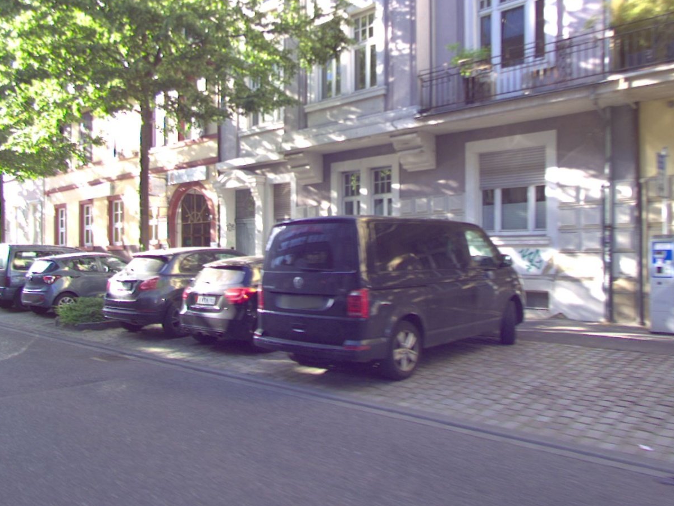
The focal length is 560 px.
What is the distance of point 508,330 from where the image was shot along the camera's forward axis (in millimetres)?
8666

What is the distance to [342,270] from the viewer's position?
20.4 feet

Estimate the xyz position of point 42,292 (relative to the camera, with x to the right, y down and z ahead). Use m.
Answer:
(-6.97, 0.91, 13.16)

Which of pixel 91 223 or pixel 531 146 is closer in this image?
pixel 531 146

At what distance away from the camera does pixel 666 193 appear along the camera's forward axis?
973 centimetres

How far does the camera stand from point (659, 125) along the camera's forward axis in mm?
10463

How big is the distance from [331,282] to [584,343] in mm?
5088

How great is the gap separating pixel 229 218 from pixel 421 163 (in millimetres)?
7799

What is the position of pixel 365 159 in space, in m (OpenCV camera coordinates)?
(0.75, -2.42, 14.92)

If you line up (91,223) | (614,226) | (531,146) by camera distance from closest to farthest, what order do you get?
(614,226) < (531,146) < (91,223)

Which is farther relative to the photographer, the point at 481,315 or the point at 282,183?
the point at 282,183

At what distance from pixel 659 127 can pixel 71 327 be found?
1203cm

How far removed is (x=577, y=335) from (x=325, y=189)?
8.20 metres

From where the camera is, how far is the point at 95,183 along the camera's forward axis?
81.4ft

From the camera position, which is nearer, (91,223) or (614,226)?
(614,226)

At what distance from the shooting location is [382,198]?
1485 centimetres

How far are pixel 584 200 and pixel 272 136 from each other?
9.56 meters

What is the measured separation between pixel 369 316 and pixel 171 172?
16.5 m

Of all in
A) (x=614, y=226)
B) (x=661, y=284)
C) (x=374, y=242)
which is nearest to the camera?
(x=374, y=242)

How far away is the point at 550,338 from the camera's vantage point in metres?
9.63

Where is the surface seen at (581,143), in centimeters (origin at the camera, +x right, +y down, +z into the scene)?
(492, -214, 1135)

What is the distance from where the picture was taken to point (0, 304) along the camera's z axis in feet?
52.2

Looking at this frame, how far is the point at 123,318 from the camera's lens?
992 cm
